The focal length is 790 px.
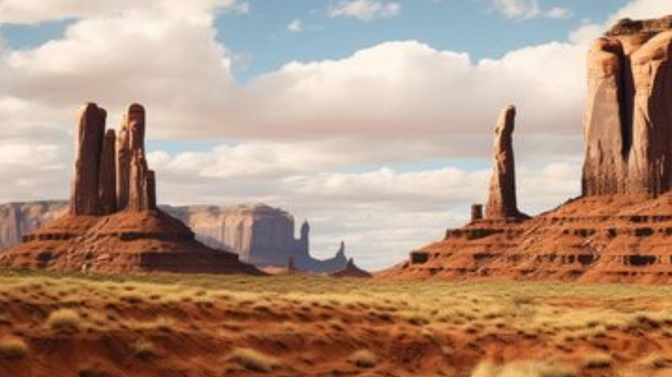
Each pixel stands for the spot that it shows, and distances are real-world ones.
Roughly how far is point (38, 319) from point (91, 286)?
7.61 metres

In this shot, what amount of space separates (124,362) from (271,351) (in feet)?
14.4

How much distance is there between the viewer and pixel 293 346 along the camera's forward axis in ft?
74.1

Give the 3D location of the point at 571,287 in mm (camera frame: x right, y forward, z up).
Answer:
(20199, 65783, -8547)

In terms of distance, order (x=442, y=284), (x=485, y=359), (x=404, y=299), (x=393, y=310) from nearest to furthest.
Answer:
(x=485, y=359) → (x=393, y=310) → (x=404, y=299) → (x=442, y=284)

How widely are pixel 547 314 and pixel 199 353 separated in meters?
16.1

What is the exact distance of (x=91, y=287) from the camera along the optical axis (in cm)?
2768

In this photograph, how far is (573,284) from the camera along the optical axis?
72.7 meters

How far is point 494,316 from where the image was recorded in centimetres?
3001

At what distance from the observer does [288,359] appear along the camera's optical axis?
2155 cm

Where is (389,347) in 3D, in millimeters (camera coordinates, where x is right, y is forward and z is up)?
(1617, 23395, -4807)

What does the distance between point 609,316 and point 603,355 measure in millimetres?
7805

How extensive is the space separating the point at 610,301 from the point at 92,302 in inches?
1458

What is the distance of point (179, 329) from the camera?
22.0 metres

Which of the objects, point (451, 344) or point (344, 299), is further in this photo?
point (344, 299)

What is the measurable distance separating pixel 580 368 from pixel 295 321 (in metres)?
9.24

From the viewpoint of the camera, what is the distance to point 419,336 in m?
24.3

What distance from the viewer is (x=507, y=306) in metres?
33.8

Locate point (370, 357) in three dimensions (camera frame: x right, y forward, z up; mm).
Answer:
(981, 21814, -4740)

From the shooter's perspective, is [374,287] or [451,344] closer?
[451,344]

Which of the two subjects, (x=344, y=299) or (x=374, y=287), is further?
(x=374, y=287)

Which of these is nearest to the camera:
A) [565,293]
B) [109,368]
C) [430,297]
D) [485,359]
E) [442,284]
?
[109,368]

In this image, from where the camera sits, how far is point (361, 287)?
61992mm
